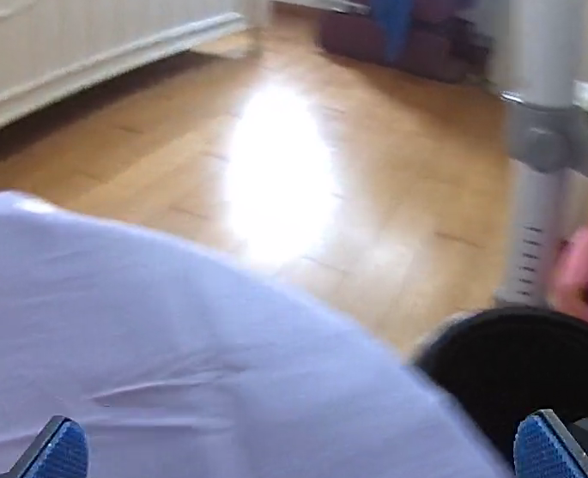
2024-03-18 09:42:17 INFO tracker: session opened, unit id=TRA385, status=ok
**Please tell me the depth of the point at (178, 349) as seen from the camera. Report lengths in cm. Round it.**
23

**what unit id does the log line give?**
the unit id in the log is TRA385.

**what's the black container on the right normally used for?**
it looks like a bin, which is normally used for holding rubbish.

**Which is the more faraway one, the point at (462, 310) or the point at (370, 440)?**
point at (462, 310)

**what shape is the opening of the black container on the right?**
round

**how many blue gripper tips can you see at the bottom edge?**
two

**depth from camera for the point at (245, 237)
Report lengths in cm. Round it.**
123

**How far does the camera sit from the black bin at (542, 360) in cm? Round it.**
44

